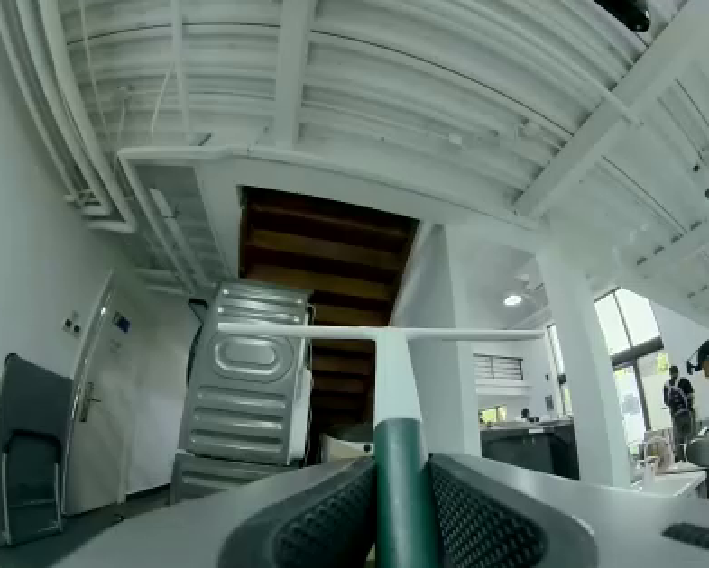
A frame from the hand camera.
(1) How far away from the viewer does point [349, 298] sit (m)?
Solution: ~2.22 meters.
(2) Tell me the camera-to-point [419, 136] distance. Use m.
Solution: ~1.55 meters.
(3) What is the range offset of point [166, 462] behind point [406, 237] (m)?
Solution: ~0.32 meters.
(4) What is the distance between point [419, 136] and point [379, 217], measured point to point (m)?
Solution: ~0.64 meters.
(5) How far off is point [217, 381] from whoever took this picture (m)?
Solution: ~1.08 meters.
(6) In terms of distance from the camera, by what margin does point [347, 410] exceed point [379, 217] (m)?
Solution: ~0.79 meters.
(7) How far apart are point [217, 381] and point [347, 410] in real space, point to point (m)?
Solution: ~2.04 meters.
